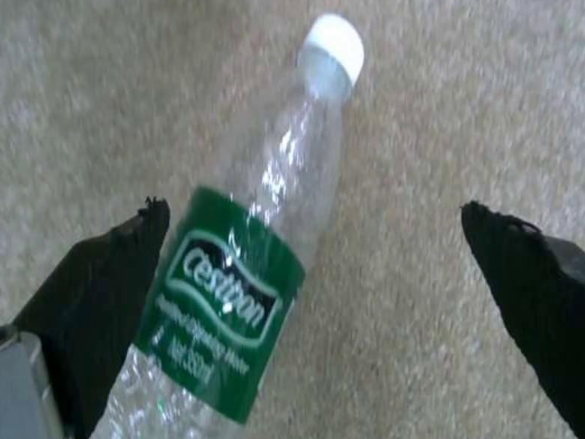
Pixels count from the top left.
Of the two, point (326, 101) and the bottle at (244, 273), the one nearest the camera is the bottle at (244, 273).
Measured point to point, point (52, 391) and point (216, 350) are seven centimetres apart.
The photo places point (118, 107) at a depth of twenty-one centimetres.
